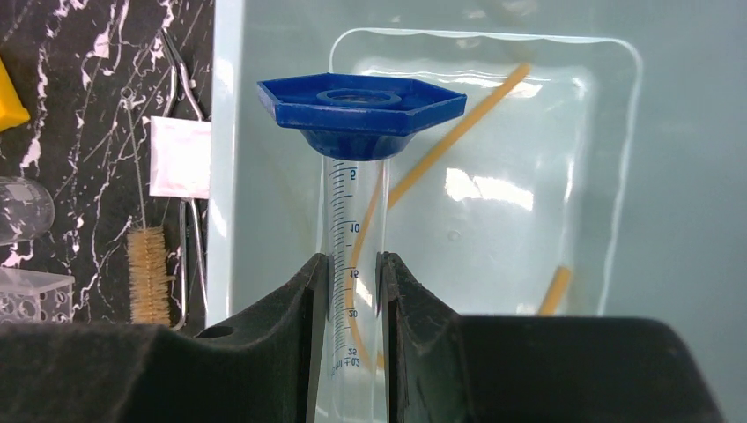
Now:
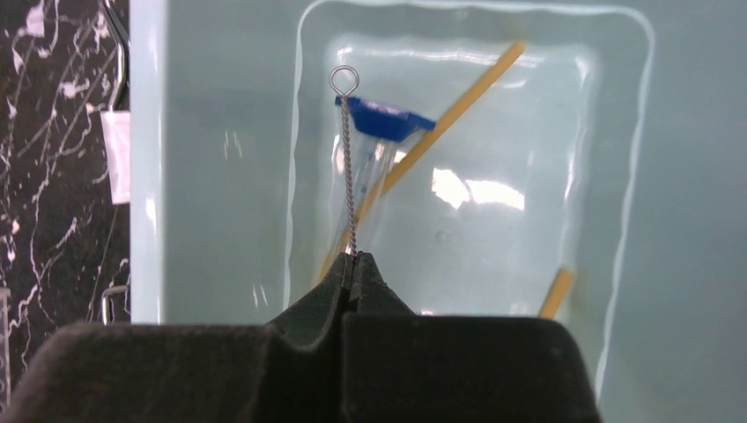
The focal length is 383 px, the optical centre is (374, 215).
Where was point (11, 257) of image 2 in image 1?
[75, 249]
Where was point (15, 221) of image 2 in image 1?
[80, 217]
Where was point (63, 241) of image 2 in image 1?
[120, 236]
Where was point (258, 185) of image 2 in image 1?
[298, 190]
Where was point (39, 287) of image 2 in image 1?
[98, 275]
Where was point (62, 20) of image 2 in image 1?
[124, 44]
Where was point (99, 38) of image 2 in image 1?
[155, 59]
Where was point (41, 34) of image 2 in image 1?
[106, 56]
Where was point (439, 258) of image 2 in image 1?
[450, 255]
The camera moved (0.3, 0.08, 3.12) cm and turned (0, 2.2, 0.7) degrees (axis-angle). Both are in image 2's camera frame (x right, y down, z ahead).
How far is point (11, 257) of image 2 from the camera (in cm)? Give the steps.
Match in image 1: (75, 249)
Lens distortion: small
Without the rotation = (75, 249) rotated by (0, -2.2, -0.7) degrees = (51, 254)
Shift in x = 51 - 11 = 40 px
Pixels from centre = 51 - 374 = -323 px
Depth = (focal length · move right - pixels from centre · move ahead) / shift = (383 · 0.3 - (-323) · 3.12) / 40 = (114.9 - (-1007.76)) / 40 = 1122.66 / 40 = 28.1 cm
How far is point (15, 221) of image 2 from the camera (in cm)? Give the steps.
Match in image 1: (80, 217)
Lens distortion: small
Without the rotation = (80, 217) rotated by (0, -2.2, -0.7) degrees = (56, 221)
Shift in x = 56 - 15 = 41 px
Pixels from centre = 56 - 374 = -318 px
Depth = (focal length · move right - pixels from centre · move ahead) / shift = (383 · 0.3 - (-318) · 3.12) / 41 = (114.9 - (-992.16)) / 41 = 1107.06 / 41 = 27.0 cm
